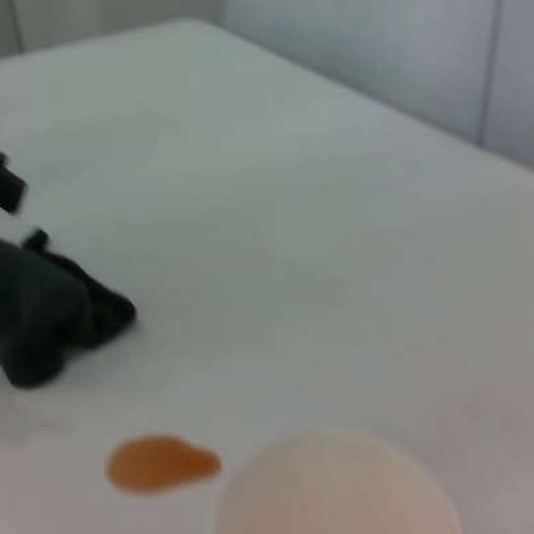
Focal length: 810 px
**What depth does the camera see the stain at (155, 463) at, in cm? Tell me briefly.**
The scene depth at the stain at (155, 463) is 35.5 cm.

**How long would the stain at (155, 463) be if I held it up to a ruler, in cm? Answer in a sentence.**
The overall length of the stain at (155, 463) works out to 4.8 cm.

